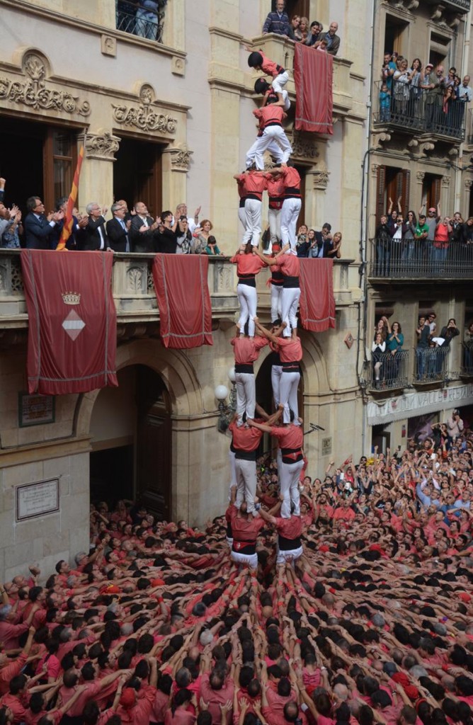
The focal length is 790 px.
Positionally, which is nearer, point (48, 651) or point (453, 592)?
point (48, 651)

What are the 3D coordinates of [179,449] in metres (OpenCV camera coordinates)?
(-1.27, 1.93, 17.53)

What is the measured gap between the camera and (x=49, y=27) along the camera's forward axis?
49.1 ft

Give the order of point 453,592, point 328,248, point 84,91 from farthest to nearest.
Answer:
point 328,248 > point 84,91 > point 453,592

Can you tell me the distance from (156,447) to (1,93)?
8.13m

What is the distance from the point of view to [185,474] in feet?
57.6

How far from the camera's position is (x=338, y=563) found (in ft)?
47.1

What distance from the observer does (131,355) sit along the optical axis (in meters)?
16.3

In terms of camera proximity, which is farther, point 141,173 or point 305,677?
point 141,173

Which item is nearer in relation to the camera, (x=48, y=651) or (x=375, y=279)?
(x=48, y=651)

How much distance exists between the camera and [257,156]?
13.0 meters

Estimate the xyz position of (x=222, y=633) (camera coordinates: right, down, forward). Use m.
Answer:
(-0.20, 3.84, 11.18)

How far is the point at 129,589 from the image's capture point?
512 inches

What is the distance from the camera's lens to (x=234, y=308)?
17.1 m

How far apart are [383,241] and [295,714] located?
620 inches

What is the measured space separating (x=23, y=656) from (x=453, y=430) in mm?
17329

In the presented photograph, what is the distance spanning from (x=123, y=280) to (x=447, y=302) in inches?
584

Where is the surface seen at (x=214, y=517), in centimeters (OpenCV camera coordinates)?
(-50, 355, 1809)

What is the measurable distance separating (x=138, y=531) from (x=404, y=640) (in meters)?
6.63

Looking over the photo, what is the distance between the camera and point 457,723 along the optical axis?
9.49 m

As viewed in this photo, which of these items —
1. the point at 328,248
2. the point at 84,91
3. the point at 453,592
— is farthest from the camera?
the point at 328,248

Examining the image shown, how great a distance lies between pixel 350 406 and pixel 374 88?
30.1ft

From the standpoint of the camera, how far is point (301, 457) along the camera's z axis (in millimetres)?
13273
